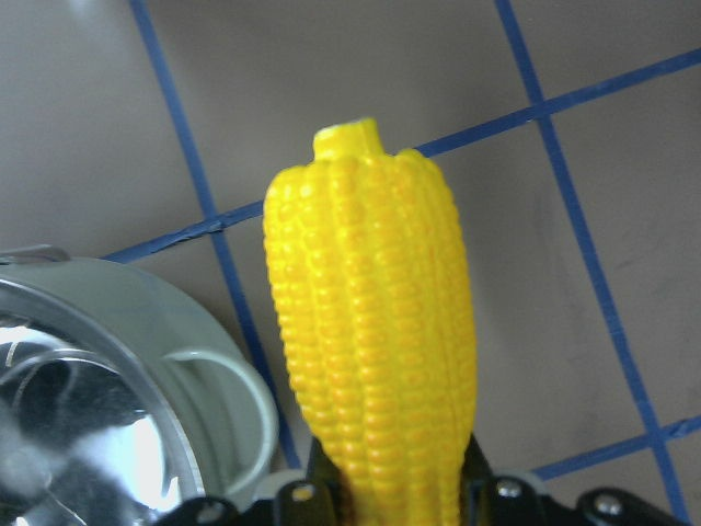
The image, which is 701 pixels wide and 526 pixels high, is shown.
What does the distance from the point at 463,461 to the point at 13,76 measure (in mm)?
405

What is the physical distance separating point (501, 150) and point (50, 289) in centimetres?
28.2

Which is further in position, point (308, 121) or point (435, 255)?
point (308, 121)

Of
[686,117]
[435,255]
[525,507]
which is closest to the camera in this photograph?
[525,507]

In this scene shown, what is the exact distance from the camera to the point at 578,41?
34.6 centimetres

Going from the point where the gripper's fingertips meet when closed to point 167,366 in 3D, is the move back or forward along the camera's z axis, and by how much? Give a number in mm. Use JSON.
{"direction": "forward", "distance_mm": 77}

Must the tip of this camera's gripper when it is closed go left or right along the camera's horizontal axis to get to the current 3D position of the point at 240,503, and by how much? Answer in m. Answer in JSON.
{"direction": "left", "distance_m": 0.067}

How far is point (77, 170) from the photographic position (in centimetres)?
36.4

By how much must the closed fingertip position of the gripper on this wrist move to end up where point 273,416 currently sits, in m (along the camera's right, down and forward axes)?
(-0.055, 0.024, 0.114)

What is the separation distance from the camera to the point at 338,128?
0.137m

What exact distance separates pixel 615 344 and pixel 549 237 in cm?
8.6

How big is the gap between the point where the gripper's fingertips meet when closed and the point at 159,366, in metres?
0.125

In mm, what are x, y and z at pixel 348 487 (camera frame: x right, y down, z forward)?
(-1, 57, 131)

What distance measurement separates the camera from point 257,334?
0.359 m

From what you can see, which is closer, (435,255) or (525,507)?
(525,507)

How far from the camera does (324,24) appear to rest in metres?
0.353

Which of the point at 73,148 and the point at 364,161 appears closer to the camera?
the point at 364,161

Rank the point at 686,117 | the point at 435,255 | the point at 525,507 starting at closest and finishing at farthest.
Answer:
the point at 525,507 → the point at 435,255 → the point at 686,117

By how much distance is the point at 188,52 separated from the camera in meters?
0.358

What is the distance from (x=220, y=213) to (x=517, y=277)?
0.695 feet

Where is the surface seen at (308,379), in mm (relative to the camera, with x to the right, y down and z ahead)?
(-11, 30, 133)

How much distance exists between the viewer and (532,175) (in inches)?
13.73

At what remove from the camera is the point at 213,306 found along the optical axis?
1.188ft

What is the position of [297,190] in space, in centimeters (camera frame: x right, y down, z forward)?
(-1.4, -1.9, 12.9)

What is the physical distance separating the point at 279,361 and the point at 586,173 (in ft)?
0.815

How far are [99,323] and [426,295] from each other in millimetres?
169

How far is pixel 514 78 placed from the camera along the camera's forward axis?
348 mm
